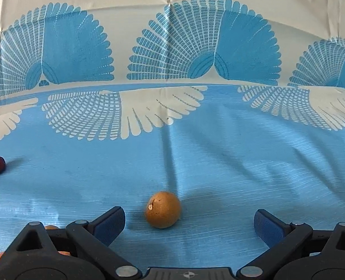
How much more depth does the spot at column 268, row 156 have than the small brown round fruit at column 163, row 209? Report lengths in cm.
6.4 cm.
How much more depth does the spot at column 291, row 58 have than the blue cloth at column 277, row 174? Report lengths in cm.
15.1 cm.
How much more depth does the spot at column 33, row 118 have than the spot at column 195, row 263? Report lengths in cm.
16.0 cm.
